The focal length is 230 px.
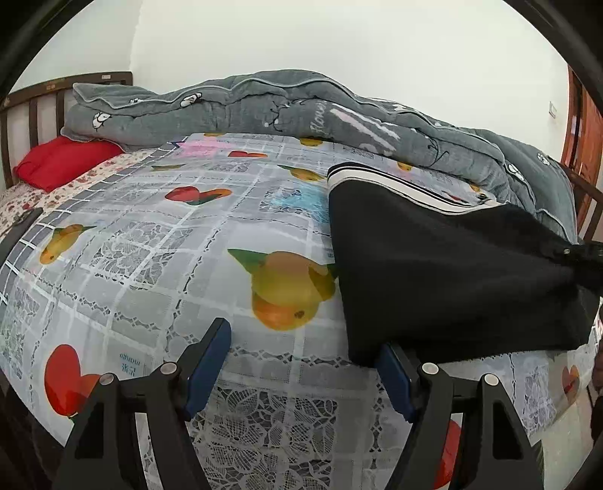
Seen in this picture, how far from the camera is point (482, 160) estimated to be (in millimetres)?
454

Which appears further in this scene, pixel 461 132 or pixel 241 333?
pixel 461 132

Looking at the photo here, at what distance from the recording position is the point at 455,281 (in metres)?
0.12

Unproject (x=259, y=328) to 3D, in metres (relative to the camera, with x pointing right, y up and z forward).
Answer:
(-0.022, -0.037, 0.124)

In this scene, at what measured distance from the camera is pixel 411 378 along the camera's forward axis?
0.07 m

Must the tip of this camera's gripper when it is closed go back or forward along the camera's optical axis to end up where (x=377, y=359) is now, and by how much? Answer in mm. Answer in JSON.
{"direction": "back", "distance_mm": 28}

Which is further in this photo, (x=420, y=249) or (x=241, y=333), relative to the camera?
(x=420, y=249)

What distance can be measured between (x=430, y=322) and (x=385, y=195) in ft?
0.47

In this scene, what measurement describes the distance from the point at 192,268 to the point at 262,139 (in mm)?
459

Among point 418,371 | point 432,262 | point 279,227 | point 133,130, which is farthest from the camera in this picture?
point 133,130

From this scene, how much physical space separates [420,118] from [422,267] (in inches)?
22.29

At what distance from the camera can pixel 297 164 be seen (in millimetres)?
406

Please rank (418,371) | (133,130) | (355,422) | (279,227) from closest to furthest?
(418,371) → (355,422) → (279,227) → (133,130)

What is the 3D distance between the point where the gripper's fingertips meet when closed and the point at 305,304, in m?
0.01

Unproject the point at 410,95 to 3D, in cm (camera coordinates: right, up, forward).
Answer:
(41.9, 61.6, 62.6)

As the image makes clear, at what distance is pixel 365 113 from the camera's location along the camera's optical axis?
18.84 inches

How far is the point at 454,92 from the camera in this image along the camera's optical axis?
0.57 meters

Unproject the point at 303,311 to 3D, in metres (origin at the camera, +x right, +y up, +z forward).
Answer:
(0.003, -0.029, 0.134)

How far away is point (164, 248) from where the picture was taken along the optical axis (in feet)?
0.53

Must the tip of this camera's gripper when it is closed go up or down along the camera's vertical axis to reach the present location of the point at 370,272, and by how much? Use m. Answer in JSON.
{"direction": "up", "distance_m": 0.029}

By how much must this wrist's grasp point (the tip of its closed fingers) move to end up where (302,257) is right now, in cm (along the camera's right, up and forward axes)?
(0.4, 3.8, 4.1)

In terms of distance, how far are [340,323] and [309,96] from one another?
1.958 feet

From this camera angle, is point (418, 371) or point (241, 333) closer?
point (418, 371)

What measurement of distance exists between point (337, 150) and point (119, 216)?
1.527ft

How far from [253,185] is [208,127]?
398 mm

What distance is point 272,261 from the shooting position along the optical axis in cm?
16.4

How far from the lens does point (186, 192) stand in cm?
24.9
